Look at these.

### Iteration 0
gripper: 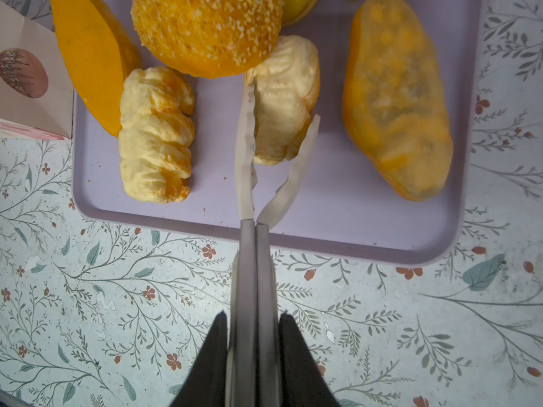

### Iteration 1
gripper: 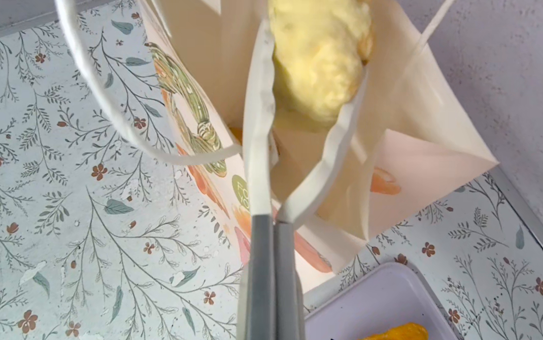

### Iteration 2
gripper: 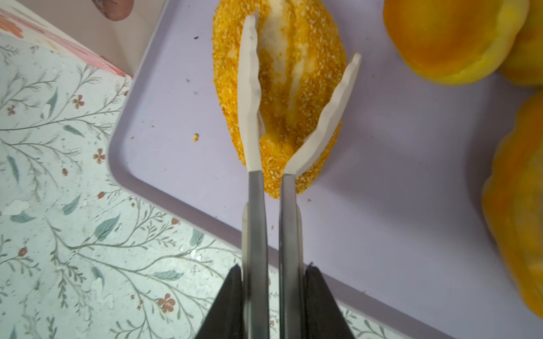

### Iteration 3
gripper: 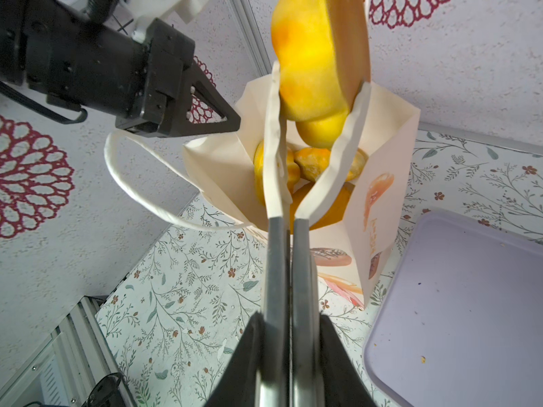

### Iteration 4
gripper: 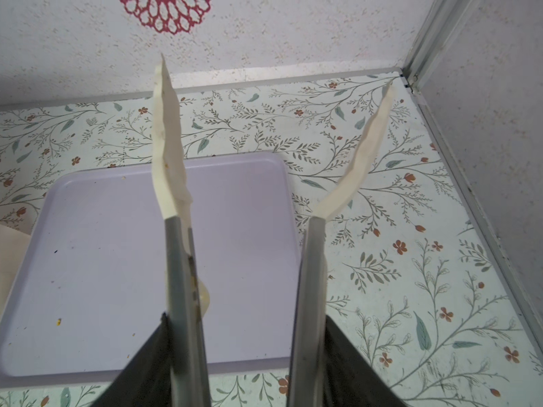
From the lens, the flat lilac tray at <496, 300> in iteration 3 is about 28.8 centimeters away.
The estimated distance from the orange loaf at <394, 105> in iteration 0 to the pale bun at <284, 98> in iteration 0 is 7.6 centimeters.
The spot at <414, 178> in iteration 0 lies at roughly 16.3 centimeters from the camera.
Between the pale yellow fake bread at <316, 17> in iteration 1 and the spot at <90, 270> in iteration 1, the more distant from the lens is the spot at <90, 270> in iteration 1.
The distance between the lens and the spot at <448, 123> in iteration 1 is 18.4 centimeters.
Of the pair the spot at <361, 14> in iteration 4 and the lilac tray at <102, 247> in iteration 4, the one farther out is the spot at <361, 14> in iteration 4.
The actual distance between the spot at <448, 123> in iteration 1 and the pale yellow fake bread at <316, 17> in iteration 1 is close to 9.8 centimeters.
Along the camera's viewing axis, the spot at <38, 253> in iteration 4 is 29.6 centimeters out.
